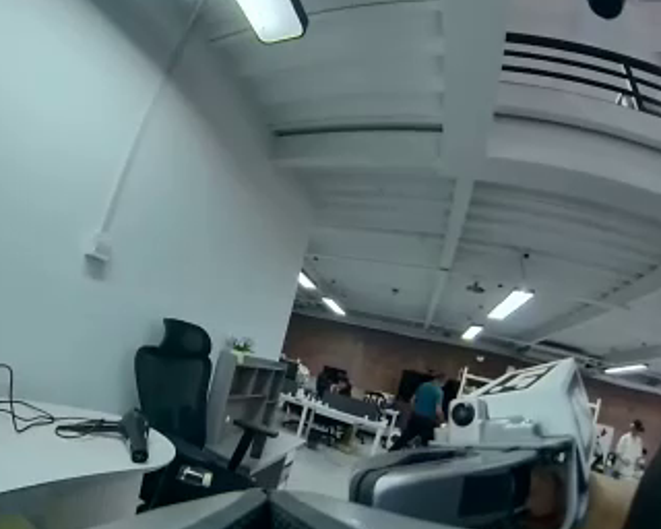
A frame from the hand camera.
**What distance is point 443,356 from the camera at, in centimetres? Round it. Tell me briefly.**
Relative to the camera, point 443,356 sits at a depth of 507 centimetres.

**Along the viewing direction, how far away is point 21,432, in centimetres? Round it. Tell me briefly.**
Measured from the camera, point 21,432 is 47 centimetres away.

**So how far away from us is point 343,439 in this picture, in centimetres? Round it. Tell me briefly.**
The estimated depth of point 343,439 from the camera is 420 centimetres.

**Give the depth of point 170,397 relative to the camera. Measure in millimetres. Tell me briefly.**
Point 170,397 appears at a camera distance of 1195 millimetres.

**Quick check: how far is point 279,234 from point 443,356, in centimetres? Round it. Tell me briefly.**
The straight-line distance between point 279,234 and point 443,356 is 387 centimetres.

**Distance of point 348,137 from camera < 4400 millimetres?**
Yes.

